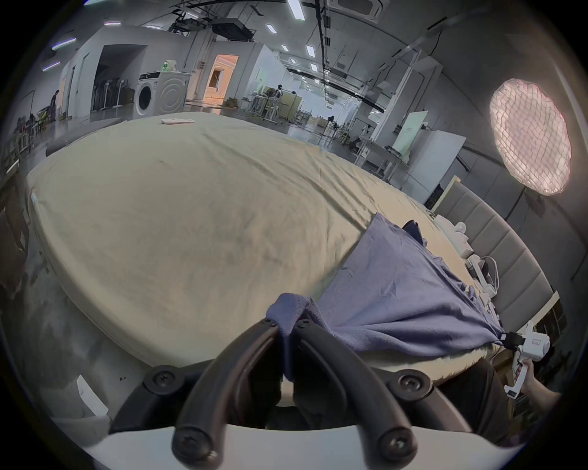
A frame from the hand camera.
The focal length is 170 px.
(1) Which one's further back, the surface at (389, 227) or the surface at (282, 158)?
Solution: the surface at (282, 158)
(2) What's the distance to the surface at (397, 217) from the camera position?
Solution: 53.5 cm
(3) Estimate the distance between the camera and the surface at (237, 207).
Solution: 24.8 cm
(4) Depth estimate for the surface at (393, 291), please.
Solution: 22.4 cm
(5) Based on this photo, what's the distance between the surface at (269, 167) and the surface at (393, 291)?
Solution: 37.7 cm
